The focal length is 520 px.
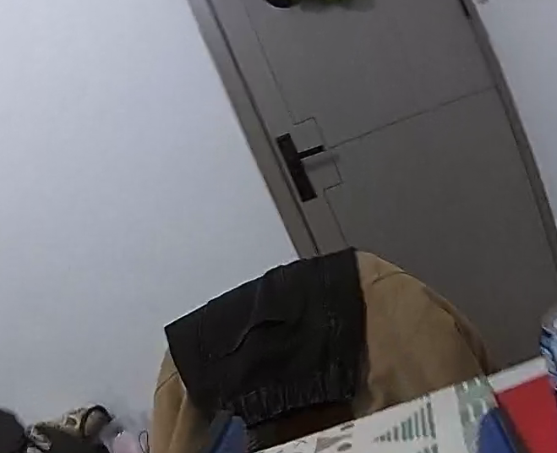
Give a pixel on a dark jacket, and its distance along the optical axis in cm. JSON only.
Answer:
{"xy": [292, 348], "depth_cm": 69.0}

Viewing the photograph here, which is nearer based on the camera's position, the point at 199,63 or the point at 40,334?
the point at 199,63

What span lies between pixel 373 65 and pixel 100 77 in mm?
979

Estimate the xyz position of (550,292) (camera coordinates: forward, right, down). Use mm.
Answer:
(1727, 1004, 233)

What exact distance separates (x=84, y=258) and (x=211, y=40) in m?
0.929

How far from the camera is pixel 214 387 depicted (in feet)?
2.304

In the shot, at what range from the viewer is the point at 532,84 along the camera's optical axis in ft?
4.554

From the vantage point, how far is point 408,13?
5.335 feet

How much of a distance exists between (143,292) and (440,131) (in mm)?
1223

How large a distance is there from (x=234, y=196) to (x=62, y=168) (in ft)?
2.270

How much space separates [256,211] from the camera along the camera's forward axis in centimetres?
181.0

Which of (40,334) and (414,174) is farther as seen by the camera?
(40,334)

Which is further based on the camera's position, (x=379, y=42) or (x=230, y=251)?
(x=230, y=251)

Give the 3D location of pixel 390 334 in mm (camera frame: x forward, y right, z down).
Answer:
(667, 148, 142)

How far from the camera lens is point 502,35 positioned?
1.465 meters

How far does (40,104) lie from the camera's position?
72.46 inches

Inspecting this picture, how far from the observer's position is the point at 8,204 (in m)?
1.927

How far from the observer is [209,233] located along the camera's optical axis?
72.63 inches
